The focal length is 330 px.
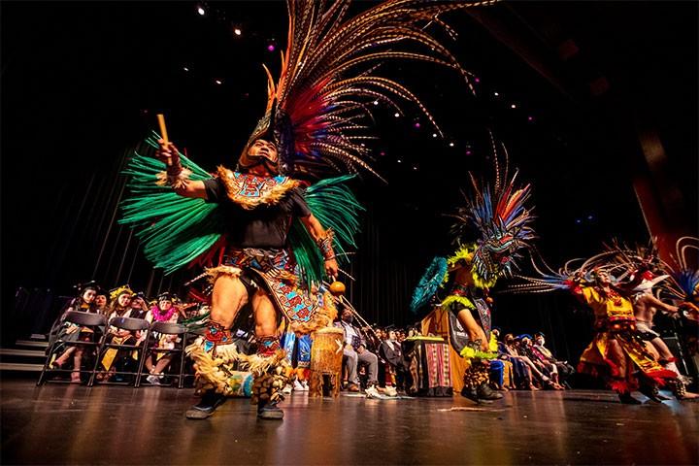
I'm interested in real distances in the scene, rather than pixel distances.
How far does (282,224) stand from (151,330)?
4137mm

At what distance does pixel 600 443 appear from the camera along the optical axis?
139 cm

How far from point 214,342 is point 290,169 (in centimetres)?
131

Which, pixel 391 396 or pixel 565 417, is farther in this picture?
pixel 391 396

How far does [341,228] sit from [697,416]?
9.91 ft

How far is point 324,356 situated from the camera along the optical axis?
5.25 meters

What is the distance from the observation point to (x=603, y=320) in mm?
3898

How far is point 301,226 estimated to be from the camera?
8.09 feet

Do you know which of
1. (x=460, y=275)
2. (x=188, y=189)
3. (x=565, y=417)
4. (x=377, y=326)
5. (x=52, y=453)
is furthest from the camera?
(x=377, y=326)

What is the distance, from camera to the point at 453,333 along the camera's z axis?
479 centimetres

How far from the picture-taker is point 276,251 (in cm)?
207

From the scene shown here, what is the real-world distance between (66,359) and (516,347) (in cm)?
1004

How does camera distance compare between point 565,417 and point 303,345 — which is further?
point 303,345

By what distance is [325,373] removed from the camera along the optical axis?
514cm

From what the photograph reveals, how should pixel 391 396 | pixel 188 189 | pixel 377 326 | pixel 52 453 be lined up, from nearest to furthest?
pixel 52 453, pixel 188 189, pixel 391 396, pixel 377 326

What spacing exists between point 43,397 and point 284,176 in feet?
8.26

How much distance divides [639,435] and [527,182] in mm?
8156

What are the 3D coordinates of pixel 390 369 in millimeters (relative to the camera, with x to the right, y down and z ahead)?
(1007, 3328, 8062)

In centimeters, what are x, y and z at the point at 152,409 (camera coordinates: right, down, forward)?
(-133, 119, 223)

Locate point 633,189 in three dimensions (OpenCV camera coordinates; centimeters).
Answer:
(638, -97, 743)

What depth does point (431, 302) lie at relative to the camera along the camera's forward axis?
486 cm

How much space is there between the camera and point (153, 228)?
7.28 feet

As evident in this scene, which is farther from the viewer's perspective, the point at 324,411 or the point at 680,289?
the point at 680,289
